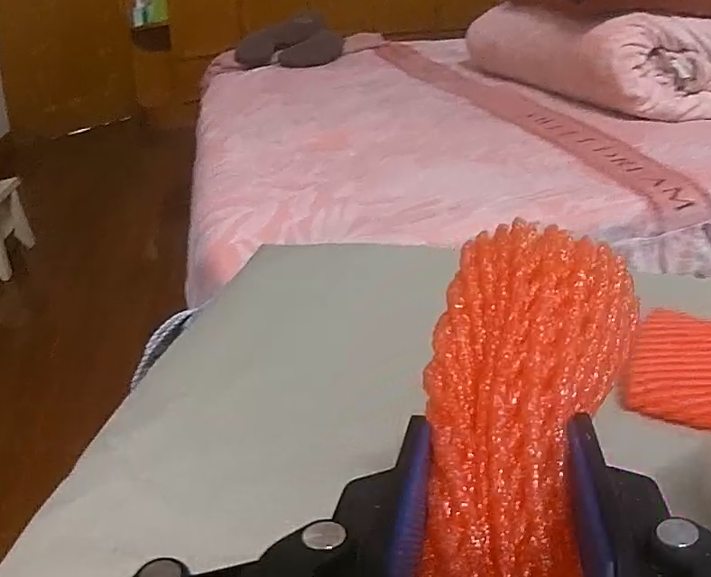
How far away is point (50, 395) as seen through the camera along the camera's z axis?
3.833 ft

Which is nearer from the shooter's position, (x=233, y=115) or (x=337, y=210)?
(x=337, y=210)

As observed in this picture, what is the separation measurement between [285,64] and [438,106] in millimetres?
712

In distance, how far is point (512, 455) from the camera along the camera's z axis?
0.11 metres

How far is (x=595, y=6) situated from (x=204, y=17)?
237.0cm

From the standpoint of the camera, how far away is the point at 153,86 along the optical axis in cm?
294.1

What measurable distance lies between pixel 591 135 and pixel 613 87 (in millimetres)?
156

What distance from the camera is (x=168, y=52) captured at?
9.317 ft

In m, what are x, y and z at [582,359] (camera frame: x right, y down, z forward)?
(0.052, 0.017, 0.120)

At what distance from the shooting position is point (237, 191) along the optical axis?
0.75 metres

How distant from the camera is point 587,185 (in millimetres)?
718

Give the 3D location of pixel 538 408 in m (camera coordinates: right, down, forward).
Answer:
(0.039, 0.026, 0.112)

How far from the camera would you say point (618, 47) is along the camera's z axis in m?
0.89

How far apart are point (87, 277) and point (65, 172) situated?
1.26 metres

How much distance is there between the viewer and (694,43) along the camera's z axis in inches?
35.68

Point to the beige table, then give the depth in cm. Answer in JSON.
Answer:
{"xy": [281, 377], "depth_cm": 35.3}

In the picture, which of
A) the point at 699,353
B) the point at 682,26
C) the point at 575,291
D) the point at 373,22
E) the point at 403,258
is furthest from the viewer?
the point at 373,22

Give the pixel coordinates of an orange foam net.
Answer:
(506, 484)

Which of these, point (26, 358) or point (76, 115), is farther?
point (76, 115)
